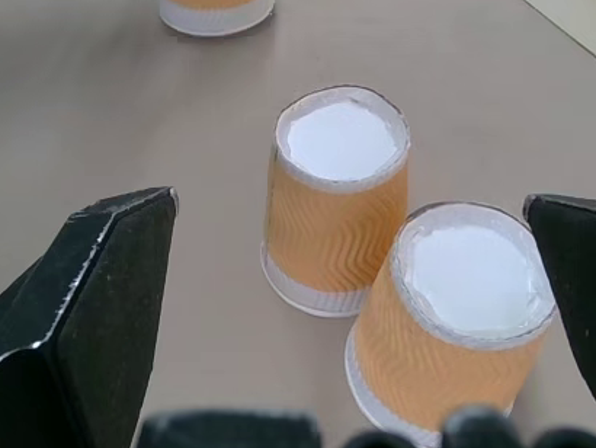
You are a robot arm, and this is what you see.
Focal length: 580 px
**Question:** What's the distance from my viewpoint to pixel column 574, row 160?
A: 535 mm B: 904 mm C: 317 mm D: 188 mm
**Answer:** C

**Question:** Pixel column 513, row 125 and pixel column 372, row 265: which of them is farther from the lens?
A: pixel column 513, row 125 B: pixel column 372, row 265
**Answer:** A

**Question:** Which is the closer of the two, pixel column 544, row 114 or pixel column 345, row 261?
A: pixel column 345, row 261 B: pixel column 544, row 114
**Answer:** A

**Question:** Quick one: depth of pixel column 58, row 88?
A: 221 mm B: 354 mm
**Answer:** B

